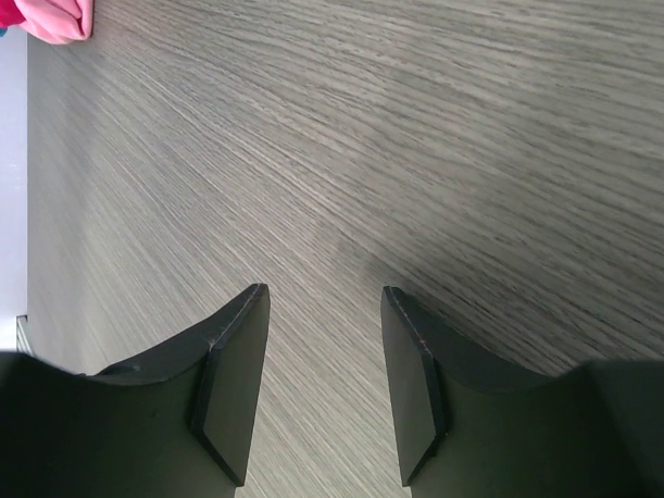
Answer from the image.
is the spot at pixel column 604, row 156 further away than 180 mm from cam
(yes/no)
No

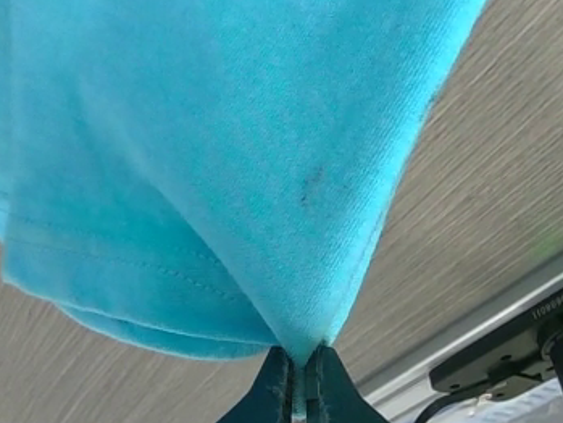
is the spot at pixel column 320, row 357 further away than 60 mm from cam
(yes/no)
Yes

